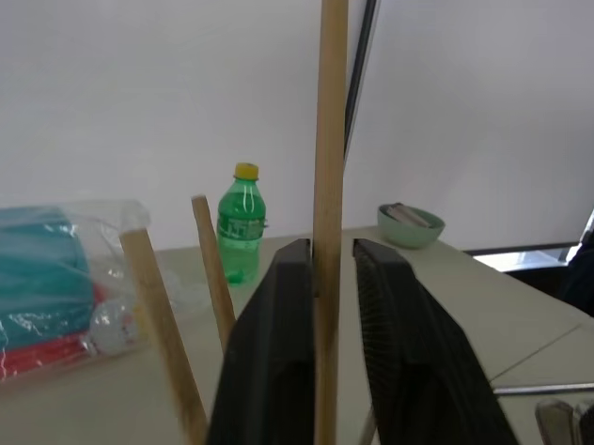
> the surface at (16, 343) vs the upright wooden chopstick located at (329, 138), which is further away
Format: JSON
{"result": "surface at (16, 343)"}
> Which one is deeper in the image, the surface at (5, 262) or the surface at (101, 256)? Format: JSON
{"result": "surface at (101, 256)"}
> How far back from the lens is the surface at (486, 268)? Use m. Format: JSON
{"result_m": 0.706}
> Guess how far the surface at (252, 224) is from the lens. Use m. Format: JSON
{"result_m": 0.436}
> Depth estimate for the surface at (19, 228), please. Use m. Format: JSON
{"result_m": 0.325}
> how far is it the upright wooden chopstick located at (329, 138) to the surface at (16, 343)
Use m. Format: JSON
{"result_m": 0.320}
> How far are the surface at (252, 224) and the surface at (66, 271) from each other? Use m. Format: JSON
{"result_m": 0.193}
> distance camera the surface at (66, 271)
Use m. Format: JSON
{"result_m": 0.313}
